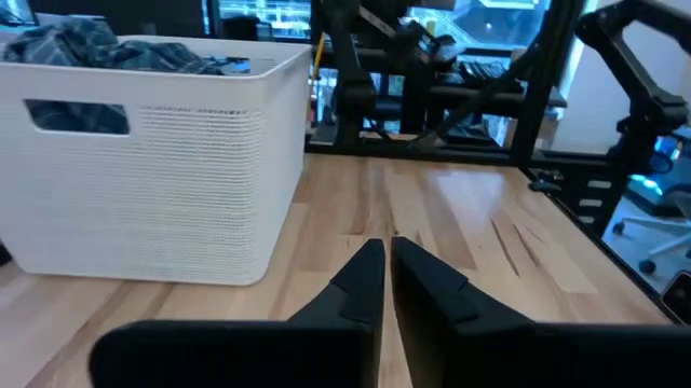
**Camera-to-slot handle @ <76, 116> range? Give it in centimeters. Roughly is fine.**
35 cm

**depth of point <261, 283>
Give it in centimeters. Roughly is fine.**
37 cm

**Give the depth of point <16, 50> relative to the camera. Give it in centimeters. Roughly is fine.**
38 cm

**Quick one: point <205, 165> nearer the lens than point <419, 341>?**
No

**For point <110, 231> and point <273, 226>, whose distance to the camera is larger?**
Point <273, 226>

